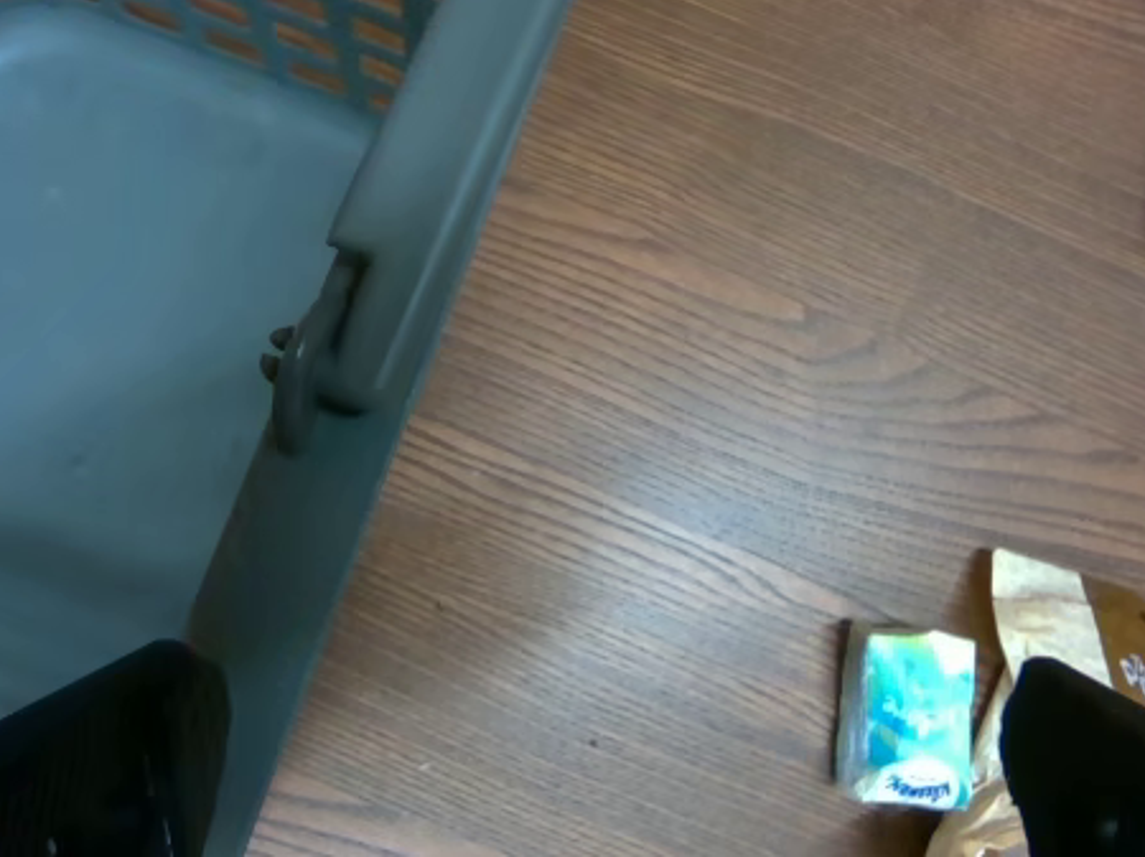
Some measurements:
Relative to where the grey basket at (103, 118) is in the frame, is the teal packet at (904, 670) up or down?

down

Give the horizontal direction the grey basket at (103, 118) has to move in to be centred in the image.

right

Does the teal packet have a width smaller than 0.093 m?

Yes.

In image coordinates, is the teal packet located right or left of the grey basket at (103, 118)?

right

